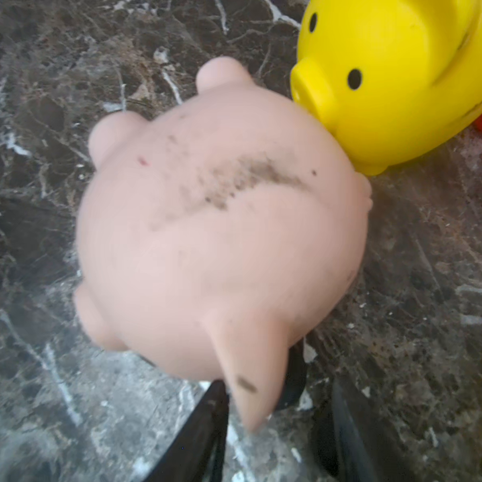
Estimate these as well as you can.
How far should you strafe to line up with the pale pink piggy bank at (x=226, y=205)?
Should be 1.7 cm left.
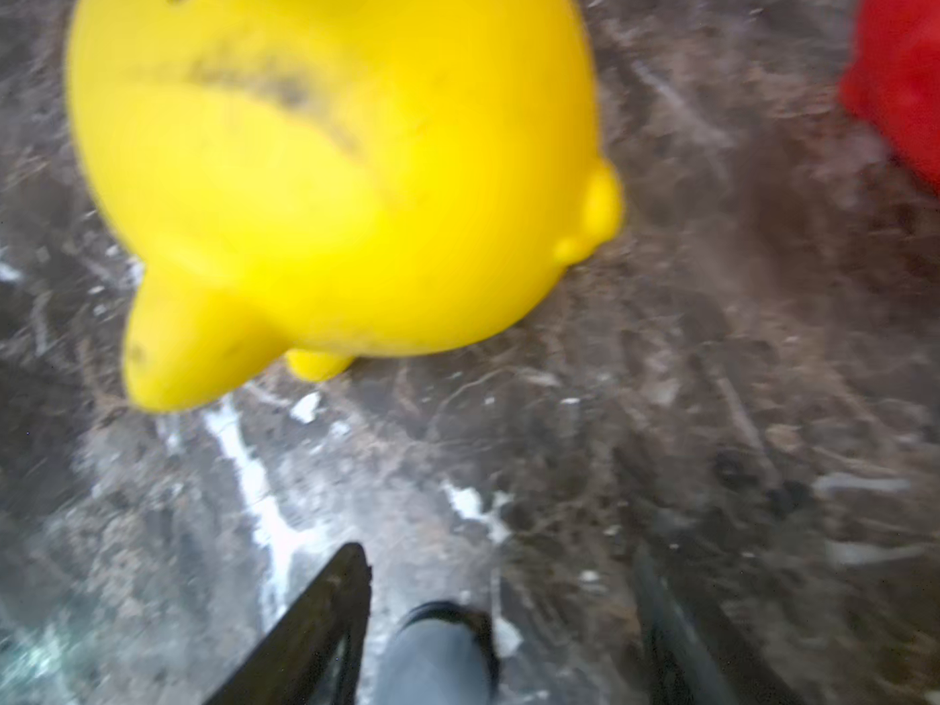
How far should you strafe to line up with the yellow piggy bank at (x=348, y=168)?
Should be 2.5 cm left.
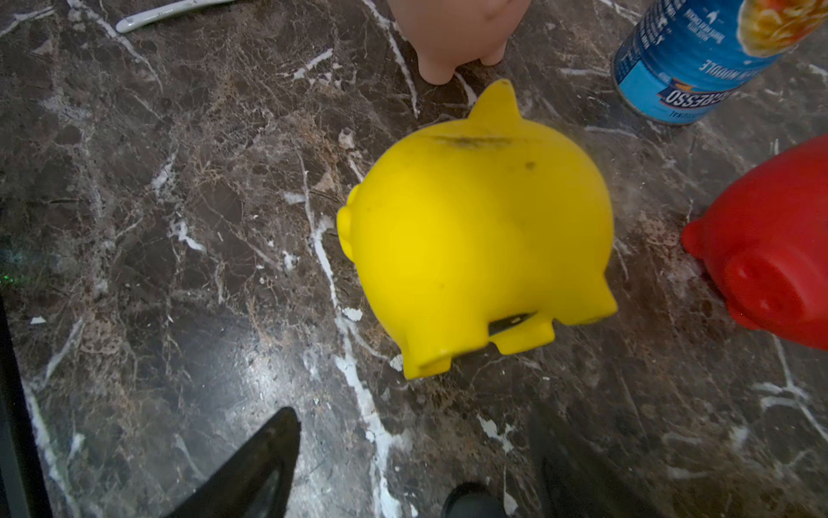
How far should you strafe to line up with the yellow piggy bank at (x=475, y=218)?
Should be 2.0 cm right.
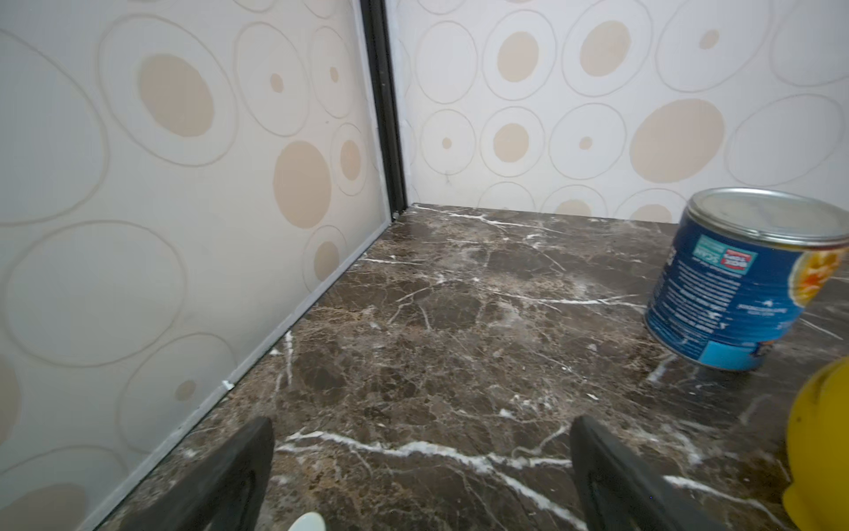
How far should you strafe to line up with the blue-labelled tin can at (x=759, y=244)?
Should be 21.7 cm right.
